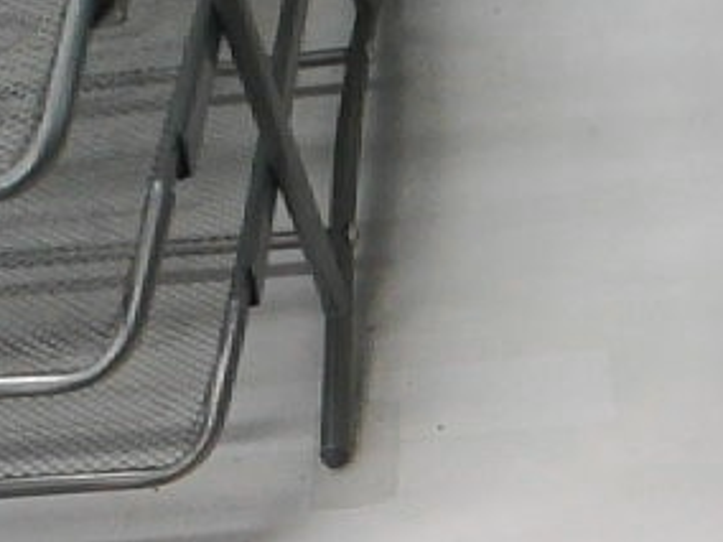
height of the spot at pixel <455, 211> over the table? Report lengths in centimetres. Its height is 0.0 cm.
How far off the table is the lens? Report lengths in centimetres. It's 36.4 cm up.
